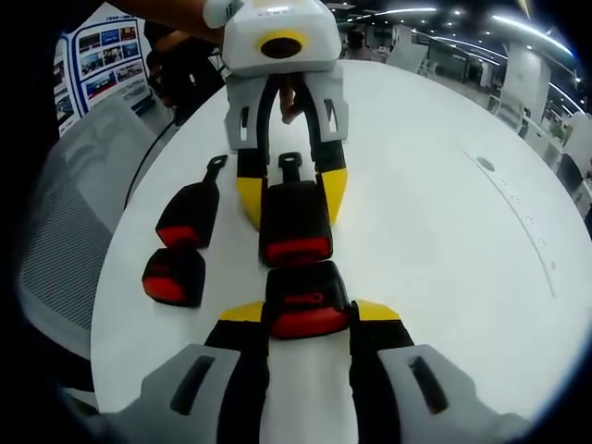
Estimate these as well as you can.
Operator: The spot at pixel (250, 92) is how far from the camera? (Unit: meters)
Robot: Maybe 0.124m.
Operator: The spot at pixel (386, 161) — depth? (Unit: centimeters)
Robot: Close to 22.2cm.
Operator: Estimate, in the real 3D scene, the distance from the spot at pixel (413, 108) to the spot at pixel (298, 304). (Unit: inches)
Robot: About 18.9in apart.
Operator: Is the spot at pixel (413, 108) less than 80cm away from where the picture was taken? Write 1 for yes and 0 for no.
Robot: 1
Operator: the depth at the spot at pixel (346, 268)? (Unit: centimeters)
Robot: About 14.3cm.
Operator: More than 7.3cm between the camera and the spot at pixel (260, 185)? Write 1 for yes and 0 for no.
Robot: 1
